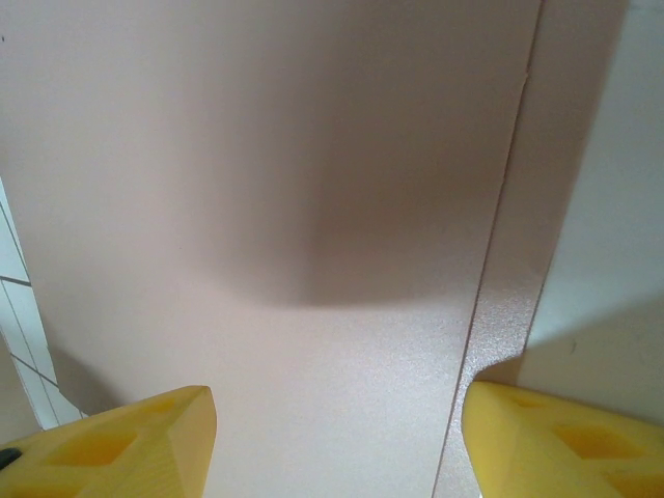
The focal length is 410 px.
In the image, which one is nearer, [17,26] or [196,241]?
[196,241]

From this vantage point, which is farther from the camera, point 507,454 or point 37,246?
point 37,246

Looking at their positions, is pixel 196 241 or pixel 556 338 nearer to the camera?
pixel 556 338

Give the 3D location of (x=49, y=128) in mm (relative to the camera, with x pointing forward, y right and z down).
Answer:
(175, -122, -54)

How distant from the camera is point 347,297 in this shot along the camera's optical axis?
10.1 centimetres

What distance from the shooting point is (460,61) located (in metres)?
0.069

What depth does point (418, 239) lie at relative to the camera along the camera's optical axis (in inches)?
3.33

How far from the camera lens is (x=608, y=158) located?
0.060 metres

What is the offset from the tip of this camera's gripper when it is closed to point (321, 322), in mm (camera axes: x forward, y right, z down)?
(17, -5, -16)

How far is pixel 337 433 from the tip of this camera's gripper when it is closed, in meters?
0.033

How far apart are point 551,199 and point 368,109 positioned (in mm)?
38

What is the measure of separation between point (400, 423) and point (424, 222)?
0.054 m

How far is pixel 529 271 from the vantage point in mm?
72

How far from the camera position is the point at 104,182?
0.527ft

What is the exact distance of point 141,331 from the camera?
0.184 meters

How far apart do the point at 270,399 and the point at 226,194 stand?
69mm

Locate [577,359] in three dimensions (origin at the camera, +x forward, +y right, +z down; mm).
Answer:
(72, 44, 19)

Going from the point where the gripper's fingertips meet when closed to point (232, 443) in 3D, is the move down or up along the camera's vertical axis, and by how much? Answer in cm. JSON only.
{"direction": "down", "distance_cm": 4.1}

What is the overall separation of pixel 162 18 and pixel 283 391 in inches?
4.54

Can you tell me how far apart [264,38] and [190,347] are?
11.5 cm

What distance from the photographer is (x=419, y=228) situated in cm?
8.4

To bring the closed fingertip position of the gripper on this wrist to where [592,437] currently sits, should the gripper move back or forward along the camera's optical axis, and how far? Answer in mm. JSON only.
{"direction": "back", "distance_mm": 24}

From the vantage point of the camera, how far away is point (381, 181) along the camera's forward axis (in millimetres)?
85

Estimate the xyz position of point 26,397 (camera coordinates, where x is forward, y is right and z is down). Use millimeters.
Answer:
(499, -375, 178)

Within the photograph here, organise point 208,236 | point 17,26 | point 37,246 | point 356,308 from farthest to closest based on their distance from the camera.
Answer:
point 37,246
point 17,26
point 208,236
point 356,308

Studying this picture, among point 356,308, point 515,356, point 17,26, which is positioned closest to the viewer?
point 515,356

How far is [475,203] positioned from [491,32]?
28 millimetres
